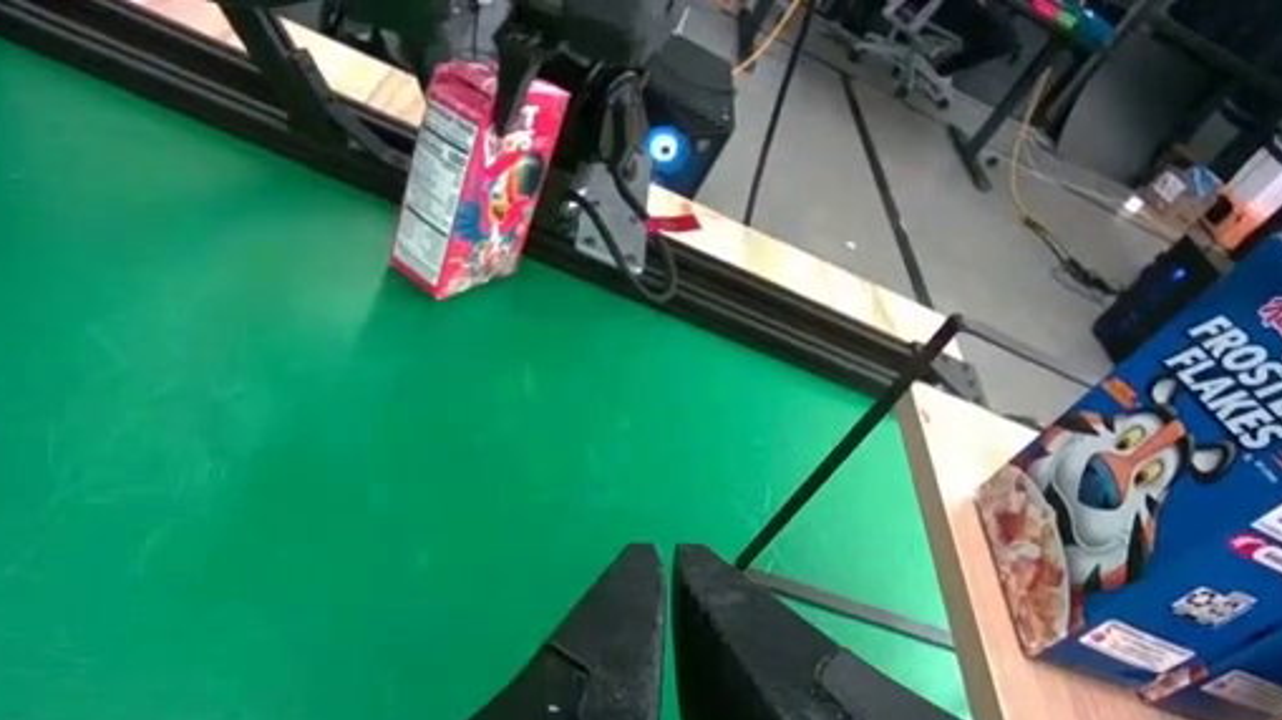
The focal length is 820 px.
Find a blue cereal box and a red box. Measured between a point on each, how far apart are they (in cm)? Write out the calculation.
Blue cereal box: at (1200, 504), depth ≈ 21.4 cm
Red box: at (477, 172), depth ≈ 43.2 cm
Offset in the image plane ≈ 27.6 cm
Depth offset = 43.2 - 21.4 = 21.8 cm
Total distance = sqrt(offset in the image plane^2 + depth offset^2) = sqrt(27.6^2 + 21.8^2) = 35.2 cm
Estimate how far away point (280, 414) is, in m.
0.385
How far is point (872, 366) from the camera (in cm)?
61.9
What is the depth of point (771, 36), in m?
3.850
